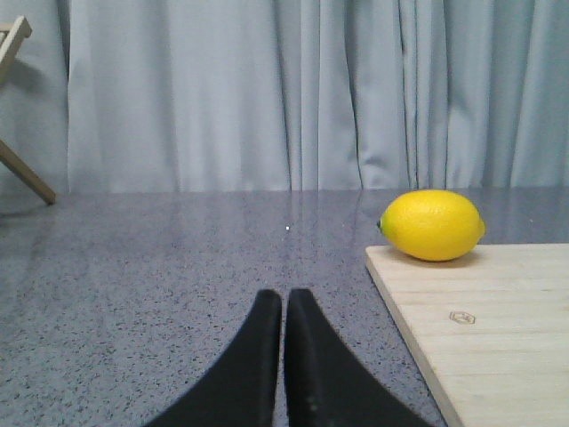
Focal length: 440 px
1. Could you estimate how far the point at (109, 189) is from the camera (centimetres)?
About 74.3 centimetres.
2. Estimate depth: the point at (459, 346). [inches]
About 10.8 inches.
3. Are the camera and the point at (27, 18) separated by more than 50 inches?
Nope.
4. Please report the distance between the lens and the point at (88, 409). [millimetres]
About 251 millimetres.
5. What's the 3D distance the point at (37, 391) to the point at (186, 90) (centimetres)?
About 54.8 centimetres.
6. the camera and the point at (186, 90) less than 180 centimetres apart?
Yep.
